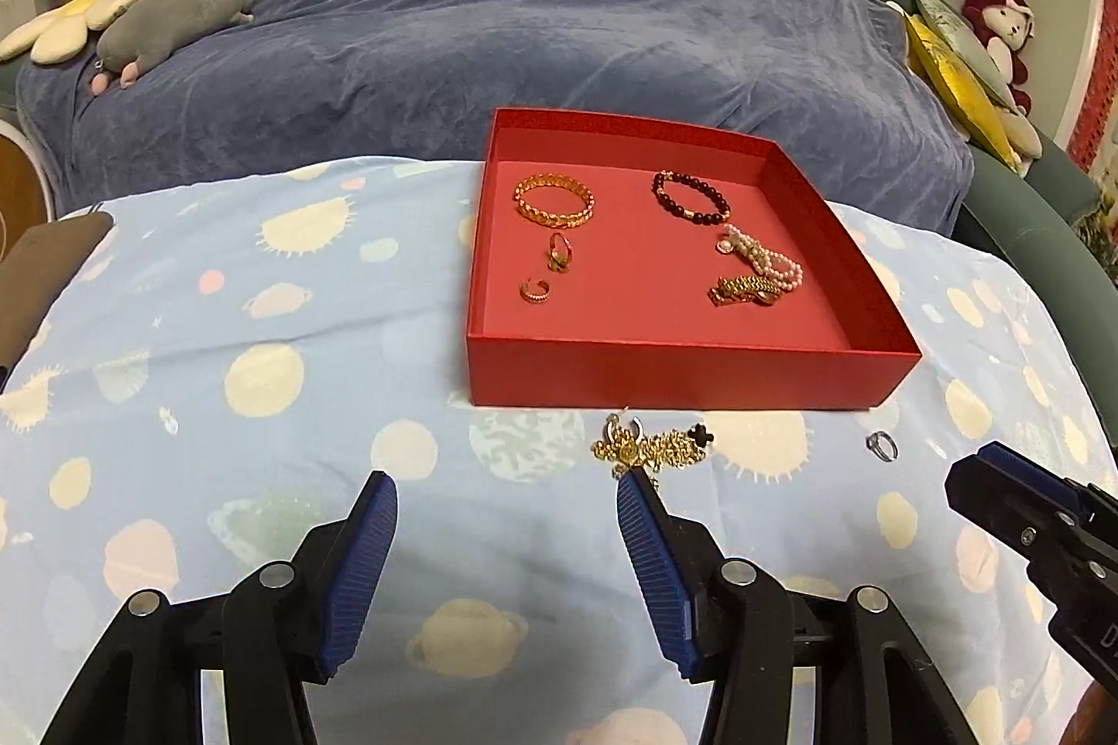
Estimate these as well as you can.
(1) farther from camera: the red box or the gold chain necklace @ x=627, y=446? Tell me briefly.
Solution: It would be the red box.
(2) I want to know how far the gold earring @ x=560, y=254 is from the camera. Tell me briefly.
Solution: Maybe 28.9 centimeters.
